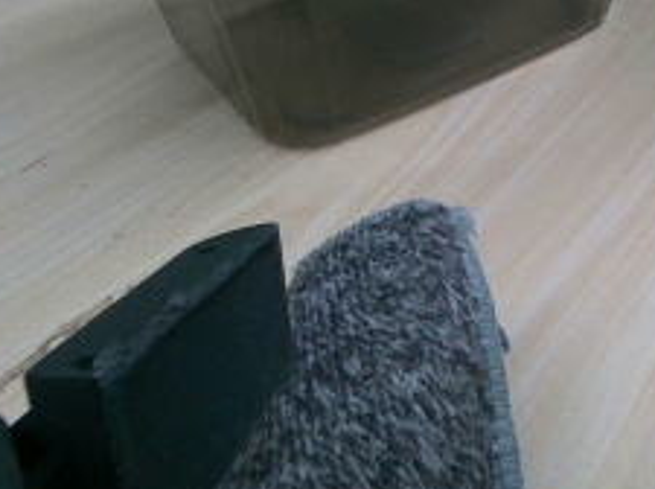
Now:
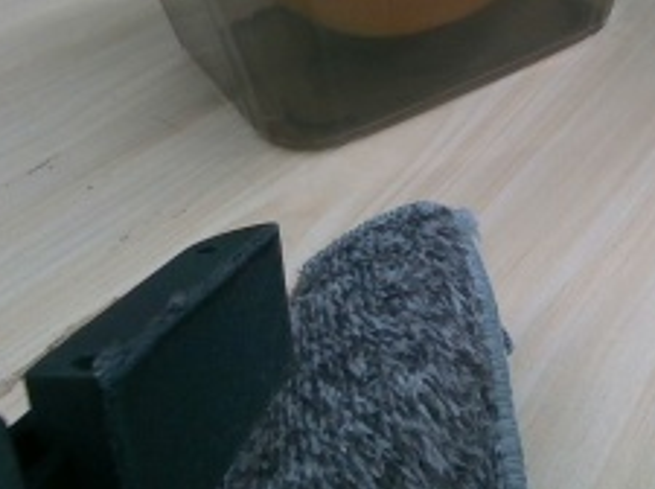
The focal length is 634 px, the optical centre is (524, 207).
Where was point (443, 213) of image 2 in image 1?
[440, 211]
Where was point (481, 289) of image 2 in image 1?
[478, 288]
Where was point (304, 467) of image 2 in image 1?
[297, 468]
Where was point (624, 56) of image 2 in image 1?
[622, 53]
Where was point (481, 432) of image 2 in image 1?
[478, 432]
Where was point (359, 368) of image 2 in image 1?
[354, 367]
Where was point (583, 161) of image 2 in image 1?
[581, 159]
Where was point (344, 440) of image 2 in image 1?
[339, 441]
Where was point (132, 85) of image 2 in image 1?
[127, 82]
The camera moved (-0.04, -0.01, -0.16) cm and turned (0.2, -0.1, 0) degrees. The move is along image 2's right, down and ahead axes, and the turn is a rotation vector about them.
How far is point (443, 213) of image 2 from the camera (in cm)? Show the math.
In image 1: (440, 211)
Lens distortion: small
Corrected for the turn = (440, 211) rotated by (-0.2, 0.1, 0) degrees = (441, 213)
Shift in x = 441 - 443 = -2 px, too small to triangulate
Depth ≈ 15.8 cm
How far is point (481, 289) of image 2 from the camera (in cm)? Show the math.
In image 1: (478, 288)
Lens distortion: small
Corrected for the turn = (478, 288) rotated by (-0.2, 0.1, 0) degrees = (479, 290)
Shift in x = 479 - 481 = -2 px, too small to triangulate
Depth ≈ 15.1 cm
